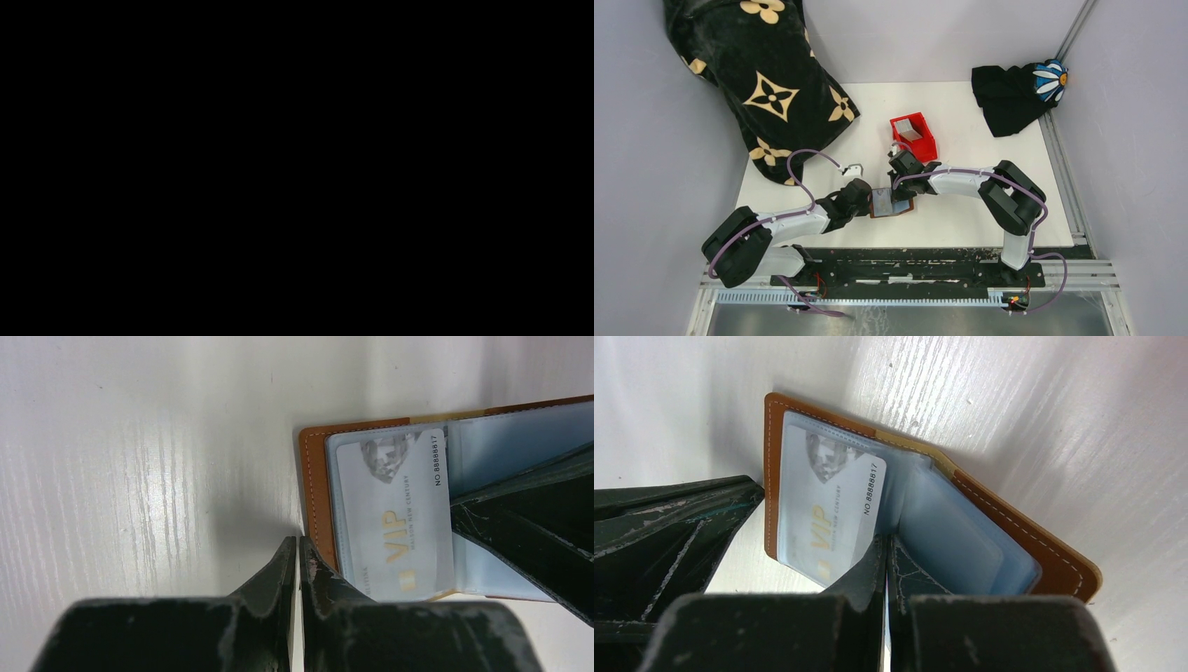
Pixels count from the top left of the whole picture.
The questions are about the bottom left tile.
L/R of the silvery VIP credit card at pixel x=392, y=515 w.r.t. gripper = Right
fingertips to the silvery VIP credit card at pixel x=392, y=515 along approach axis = 1.0 cm
